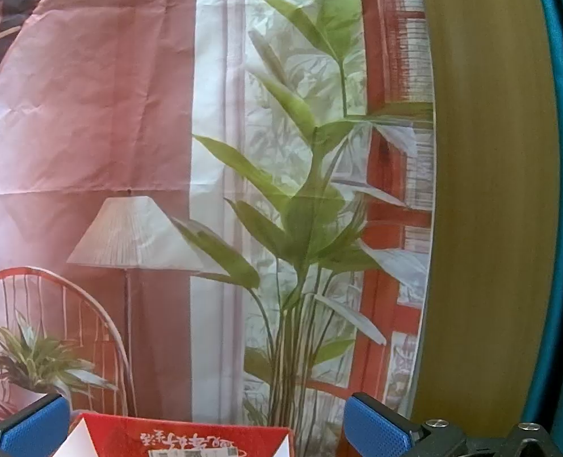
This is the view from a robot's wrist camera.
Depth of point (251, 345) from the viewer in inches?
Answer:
28.1 in.
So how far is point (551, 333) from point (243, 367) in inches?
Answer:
22.7 in.
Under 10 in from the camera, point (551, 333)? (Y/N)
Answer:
N.
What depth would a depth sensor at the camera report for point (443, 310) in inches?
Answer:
26.5 in.
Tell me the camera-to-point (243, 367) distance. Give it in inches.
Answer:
28.3 in.
